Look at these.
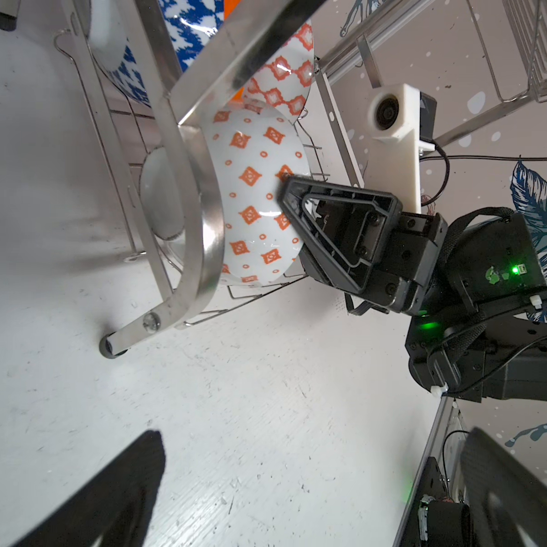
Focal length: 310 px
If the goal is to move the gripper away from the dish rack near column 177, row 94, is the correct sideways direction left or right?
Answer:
Right
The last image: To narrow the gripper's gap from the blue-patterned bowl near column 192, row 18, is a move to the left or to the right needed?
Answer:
Left
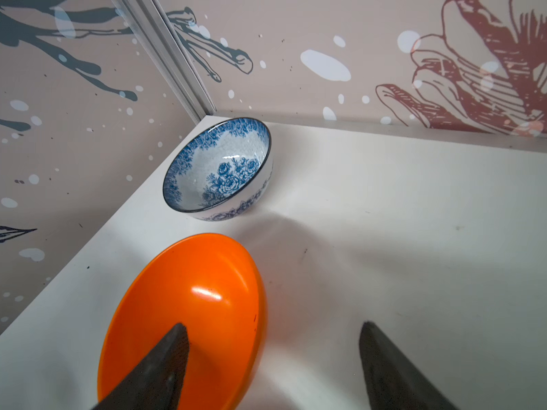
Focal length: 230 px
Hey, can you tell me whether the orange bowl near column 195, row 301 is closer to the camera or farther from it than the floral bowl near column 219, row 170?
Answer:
Closer
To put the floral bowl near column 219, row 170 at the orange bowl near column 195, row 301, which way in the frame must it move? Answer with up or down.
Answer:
Down
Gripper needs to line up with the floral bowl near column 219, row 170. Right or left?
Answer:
Left
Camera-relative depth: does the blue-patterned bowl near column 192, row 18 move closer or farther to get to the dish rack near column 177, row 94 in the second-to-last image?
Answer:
Closer
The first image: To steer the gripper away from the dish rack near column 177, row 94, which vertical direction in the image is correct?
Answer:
Down
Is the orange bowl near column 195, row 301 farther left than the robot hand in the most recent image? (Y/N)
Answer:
Y
